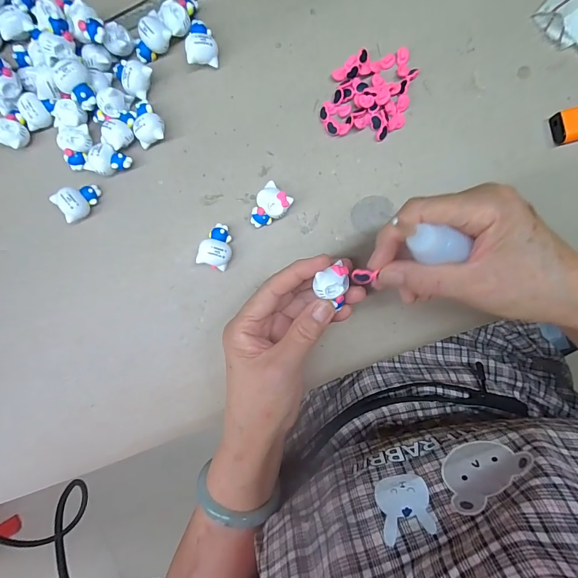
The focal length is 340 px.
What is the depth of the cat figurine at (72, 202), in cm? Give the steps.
Edges: (49, 197), (100, 197)
Actual size ≈ 4.3 cm
Size in pixels = 100 − 49 = 51 px
Distance from the camera = focal length × actual size ÷ size in pixels = 340 × 4.3 ÷ 51 = 28.7 cm
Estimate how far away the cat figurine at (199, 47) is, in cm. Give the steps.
Edges: (201, 20), (201, 65)
Actual size ≈ 3.7 cm
Size in pixels = 65 − 20 = 45 px
Distance from the camera = focal length × actual size ÷ size in pixels = 340 × 3.7 ÷ 45 = 28.0 cm
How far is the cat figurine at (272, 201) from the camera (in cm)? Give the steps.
Edges: (284, 191), (254, 226)
Actual size ≈ 3.7 cm
Size in pixels = √((284 − 254)² + (226 − 191)²) = 46 px
Distance from the camera = focal length × actual size ÷ size in pixels = 340 × 3.7 ÷ 46 = 27.3 cm
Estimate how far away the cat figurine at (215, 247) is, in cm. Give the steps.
Edges: (224, 224), (211, 267)
Actual size ≈ 3.6 cm
Size in pixels = √((224 − 211)² + (267 − 224)²) = 45 px
Distance from the camera = focal length × actual size ÷ size in pixels = 340 × 3.6 ÷ 45 = 27.2 cm
